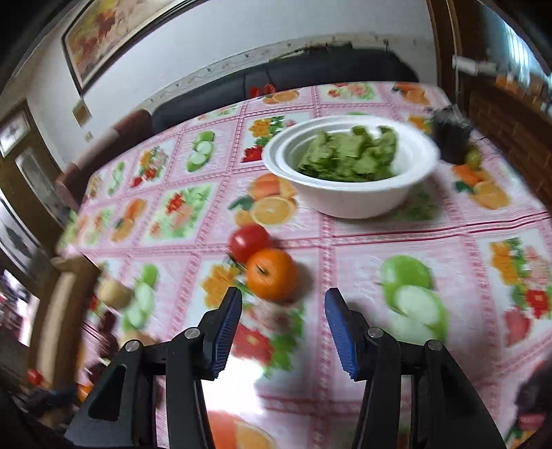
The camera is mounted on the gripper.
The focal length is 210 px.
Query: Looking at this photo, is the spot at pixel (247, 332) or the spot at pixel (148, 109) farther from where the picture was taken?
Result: spot at pixel (148, 109)
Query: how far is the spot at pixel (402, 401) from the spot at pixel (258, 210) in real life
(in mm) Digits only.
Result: 203
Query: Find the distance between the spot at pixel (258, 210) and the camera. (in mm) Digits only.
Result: 211
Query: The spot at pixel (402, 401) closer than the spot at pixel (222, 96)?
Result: Yes.
